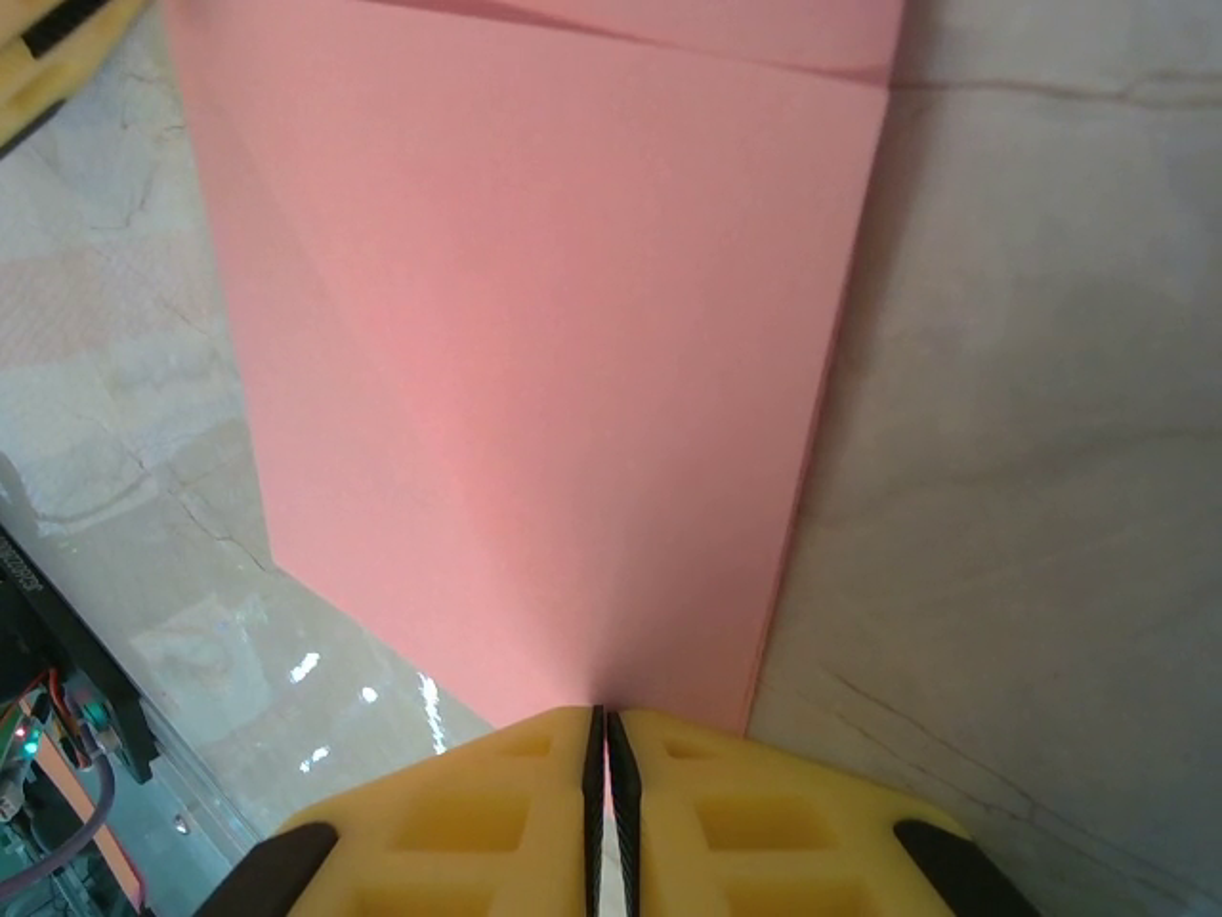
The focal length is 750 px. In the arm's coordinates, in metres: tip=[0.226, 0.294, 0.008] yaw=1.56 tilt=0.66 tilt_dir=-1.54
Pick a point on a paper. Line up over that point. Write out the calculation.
Paper: at (554, 383)
Spot straight below the gripper: (621, 736)
Offset right in the image: about -0.007 m
Offset up in the image: about 0.046 m
Image right, in the arm's axes = (cos(yaw), sin(yaw)) = (cos(1.56), sin(1.56)) = (0.011, 1.000)
Image up, in the arm's axes = (-sin(yaw), cos(yaw)) = (-1.000, 0.011)
Move = offset right * image right + offset up * image up = -0.007 * (0.011, 1.000) + 0.046 * (-1.000, 0.011) = (-0.046, -0.006) m
Target = tip + move = (0.226, 0.294) + (-0.046, -0.006) = (0.180, 0.288) m
Length of the move = sqrt((-0.046)^2 + (-0.006)^2) = 0.046 m
Lined up before the move (within 0.02 m)? 0.046 >= 0.02, so no
